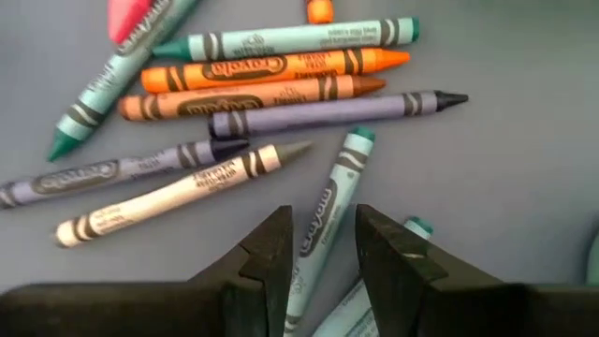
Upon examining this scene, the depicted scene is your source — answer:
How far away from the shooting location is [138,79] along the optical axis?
10.7 centimetres

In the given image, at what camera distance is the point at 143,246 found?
10.9 centimetres

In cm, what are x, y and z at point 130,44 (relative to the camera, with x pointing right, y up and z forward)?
(-5.6, 4.1, 10.0)

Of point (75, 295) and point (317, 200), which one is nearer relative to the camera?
point (75, 295)

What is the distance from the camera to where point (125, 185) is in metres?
0.11

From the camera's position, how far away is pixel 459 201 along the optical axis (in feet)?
0.37

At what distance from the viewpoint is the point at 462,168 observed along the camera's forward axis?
0.11m

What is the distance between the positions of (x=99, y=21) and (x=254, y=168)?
7.7 centimetres

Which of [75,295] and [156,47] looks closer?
[75,295]

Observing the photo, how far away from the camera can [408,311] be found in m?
0.07

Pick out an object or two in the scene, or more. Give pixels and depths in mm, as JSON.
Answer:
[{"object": "pale teal crayon", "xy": [322, 225], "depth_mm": 109}]

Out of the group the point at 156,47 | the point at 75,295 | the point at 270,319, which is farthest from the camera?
the point at 156,47

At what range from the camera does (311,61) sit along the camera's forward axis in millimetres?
103

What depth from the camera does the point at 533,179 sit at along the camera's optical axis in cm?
11.3

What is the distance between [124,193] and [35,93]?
47 millimetres

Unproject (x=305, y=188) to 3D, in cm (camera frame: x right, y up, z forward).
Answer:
(0.3, -0.8, 11.0)

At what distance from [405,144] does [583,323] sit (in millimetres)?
80

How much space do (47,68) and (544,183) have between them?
186 mm
